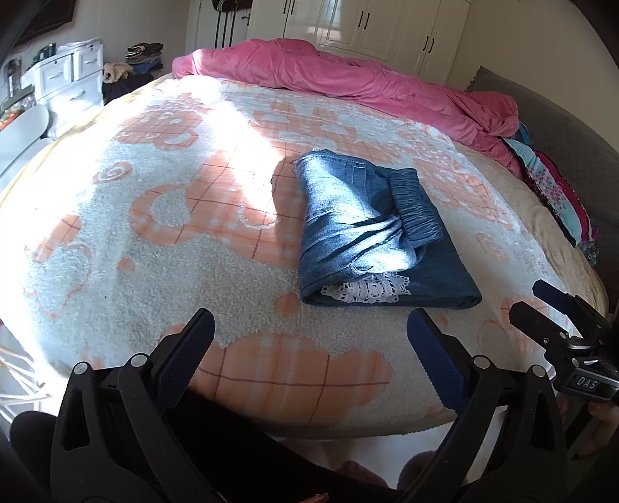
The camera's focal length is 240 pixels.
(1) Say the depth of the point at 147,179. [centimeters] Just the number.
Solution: 24.9
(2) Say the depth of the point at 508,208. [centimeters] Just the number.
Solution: 42.7
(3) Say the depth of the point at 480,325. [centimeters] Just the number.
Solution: 19.5
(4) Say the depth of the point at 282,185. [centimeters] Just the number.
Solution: 28.6
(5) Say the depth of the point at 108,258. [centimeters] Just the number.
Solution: 16.3
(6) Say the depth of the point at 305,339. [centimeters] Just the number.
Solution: 16.9
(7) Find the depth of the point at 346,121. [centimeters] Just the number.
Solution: 51.8
